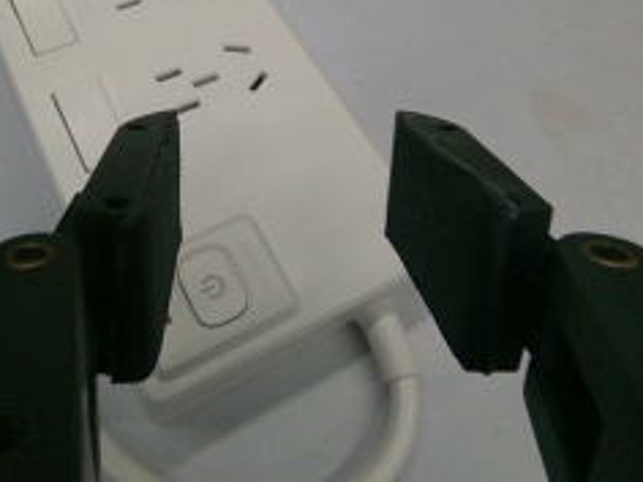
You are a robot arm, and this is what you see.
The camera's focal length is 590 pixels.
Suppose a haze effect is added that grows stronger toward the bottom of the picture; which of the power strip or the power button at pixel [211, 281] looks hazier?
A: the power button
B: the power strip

A

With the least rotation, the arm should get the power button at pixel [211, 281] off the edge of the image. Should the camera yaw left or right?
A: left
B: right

B

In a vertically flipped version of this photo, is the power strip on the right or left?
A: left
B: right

A

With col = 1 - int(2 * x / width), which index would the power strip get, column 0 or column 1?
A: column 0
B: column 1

B

